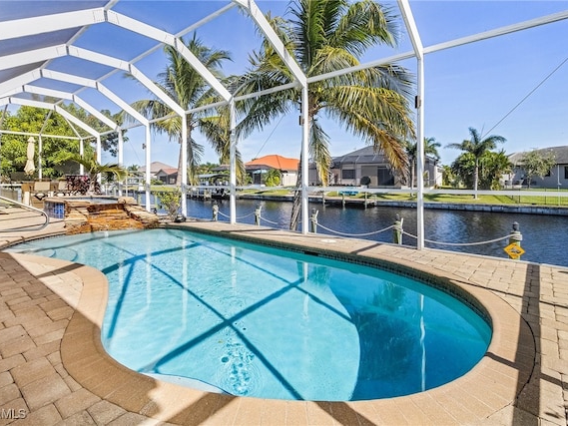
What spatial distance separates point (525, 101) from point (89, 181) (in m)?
15.8

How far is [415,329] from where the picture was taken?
455 cm

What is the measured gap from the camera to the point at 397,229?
26.6 ft

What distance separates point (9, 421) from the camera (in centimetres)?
200

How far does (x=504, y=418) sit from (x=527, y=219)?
80.6ft

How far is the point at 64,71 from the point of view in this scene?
412 inches

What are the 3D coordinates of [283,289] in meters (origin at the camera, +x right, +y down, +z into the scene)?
(-0.02, 1.35, 5.84)

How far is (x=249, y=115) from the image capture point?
36.2ft

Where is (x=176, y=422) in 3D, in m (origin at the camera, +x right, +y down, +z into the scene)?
(-0.66, 1.29, 2.03)

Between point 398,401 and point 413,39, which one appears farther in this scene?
point 413,39

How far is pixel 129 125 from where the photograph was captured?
45.9 ft

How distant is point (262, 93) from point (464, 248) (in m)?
11.5

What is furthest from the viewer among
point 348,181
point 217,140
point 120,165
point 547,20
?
point 348,181

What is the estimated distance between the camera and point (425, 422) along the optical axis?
2.09 metres

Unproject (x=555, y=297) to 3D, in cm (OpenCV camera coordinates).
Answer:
(336, 105, 420)

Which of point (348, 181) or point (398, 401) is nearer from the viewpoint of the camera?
point (398, 401)

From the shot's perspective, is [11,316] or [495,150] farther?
[495,150]

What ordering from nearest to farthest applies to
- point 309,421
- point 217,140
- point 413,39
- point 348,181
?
point 309,421 < point 413,39 < point 217,140 < point 348,181

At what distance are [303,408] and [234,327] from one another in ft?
7.62

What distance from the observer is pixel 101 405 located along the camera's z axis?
216 cm

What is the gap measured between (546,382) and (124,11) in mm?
9435

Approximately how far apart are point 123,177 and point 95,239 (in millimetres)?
5097

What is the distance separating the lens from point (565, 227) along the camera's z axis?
18742mm
